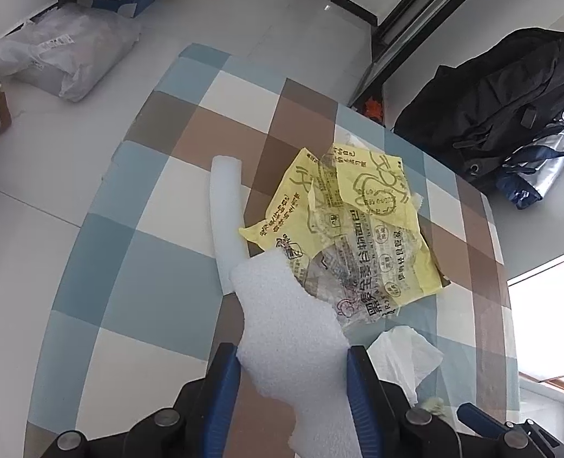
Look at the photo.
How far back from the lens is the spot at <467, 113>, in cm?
45.0 cm.

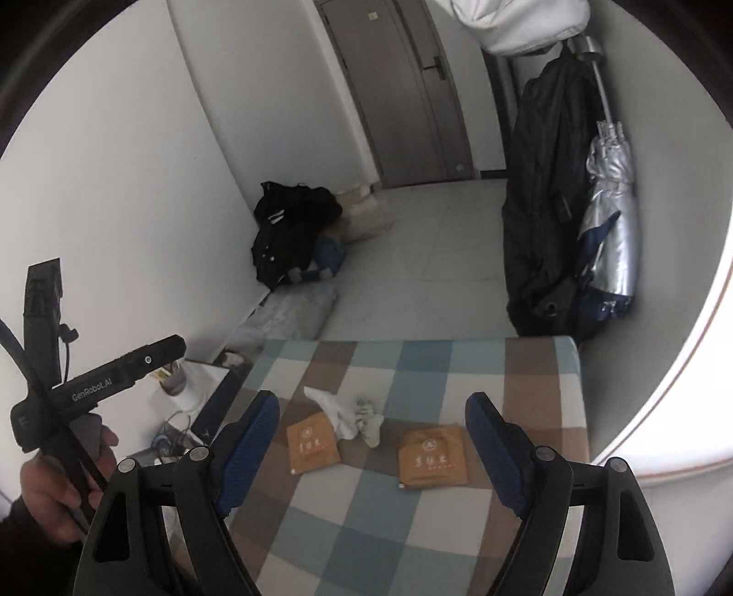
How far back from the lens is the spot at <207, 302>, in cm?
105.2 cm.

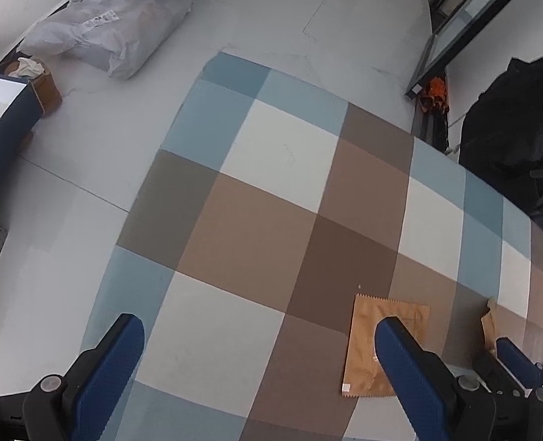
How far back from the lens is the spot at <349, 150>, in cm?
20.9 cm.

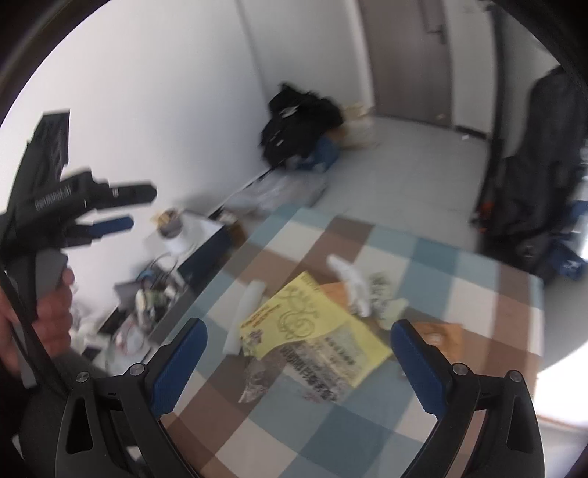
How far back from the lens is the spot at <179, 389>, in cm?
7.0 cm.

